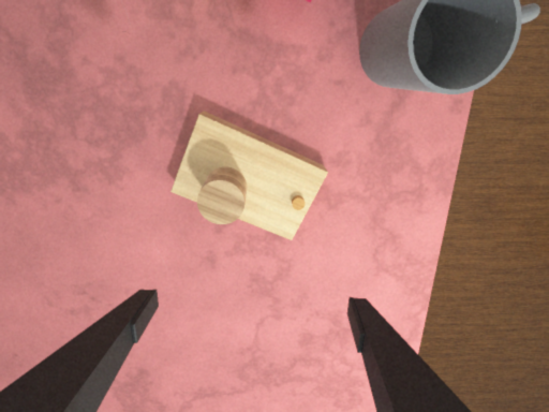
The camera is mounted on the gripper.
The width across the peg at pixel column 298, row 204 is 0.5 inches.
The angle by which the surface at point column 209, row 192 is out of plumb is 89 deg.
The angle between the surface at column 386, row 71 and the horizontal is 90 deg.
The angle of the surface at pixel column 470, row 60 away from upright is 0 deg.
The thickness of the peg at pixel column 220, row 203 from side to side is 1.6 inches.
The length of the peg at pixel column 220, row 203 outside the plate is 1.7 inches.
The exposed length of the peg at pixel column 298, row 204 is 0.3 inches.
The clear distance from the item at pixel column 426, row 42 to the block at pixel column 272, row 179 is 3.6 inches.
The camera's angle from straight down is 22 deg.
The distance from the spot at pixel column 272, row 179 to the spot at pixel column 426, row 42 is 7.3 inches.
